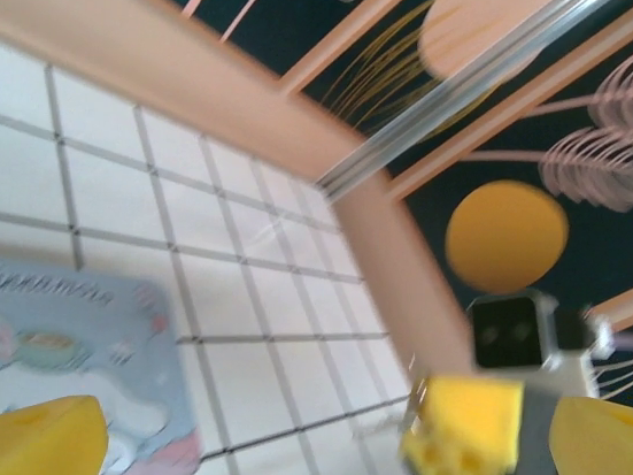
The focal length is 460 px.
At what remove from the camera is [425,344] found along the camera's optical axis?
751 mm

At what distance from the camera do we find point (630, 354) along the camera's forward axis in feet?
1.944

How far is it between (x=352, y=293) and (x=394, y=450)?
0.240 meters

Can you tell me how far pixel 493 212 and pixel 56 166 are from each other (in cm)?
61.2

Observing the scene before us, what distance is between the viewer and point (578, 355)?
0.228m

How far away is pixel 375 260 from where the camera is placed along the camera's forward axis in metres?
0.828

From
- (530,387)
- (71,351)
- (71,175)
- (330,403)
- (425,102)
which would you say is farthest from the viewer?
(425,102)

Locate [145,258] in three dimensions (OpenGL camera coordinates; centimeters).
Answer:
(-15.9, -1.9, -42.1)

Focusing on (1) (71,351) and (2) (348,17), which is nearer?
(1) (71,351)

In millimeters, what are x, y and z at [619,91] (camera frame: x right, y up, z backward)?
(441, 212, -656)

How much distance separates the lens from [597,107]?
669 millimetres

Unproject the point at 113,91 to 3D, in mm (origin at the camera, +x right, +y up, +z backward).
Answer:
(-232, 166, -522)

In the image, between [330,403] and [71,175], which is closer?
[71,175]

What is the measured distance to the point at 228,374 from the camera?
42.1 centimetres

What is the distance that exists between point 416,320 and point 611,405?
705 mm

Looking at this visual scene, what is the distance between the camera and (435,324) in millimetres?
748

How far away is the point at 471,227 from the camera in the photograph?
747 millimetres

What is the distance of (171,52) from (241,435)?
43.4 centimetres

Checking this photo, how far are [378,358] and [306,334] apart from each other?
0.164 meters

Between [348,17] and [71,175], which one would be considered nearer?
[71,175]

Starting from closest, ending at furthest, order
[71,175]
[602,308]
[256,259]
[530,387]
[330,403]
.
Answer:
1. [530,387]
2. [71,175]
3. [330,403]
4. [256,259]
5. [602,308]

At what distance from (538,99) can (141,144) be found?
0.598 meters

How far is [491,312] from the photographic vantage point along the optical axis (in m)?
0.256
